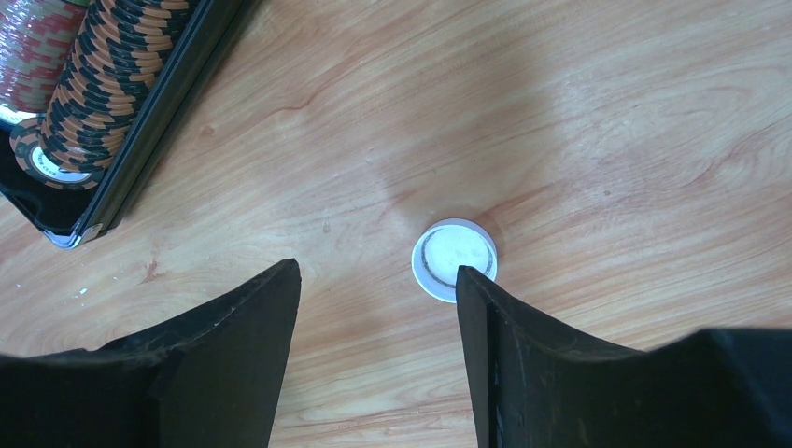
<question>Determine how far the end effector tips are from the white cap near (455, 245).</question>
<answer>58 mm.</answer>
